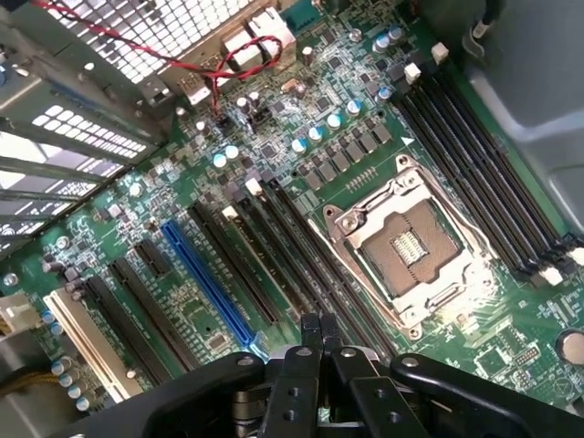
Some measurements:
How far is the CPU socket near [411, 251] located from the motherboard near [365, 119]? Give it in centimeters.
8.8
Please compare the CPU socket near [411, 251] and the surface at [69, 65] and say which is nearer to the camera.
surface at [69, 65]
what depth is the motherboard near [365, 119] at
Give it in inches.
8.9
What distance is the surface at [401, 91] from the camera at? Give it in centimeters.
20.6
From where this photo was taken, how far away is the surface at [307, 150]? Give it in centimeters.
22.6
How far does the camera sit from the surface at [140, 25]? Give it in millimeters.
153
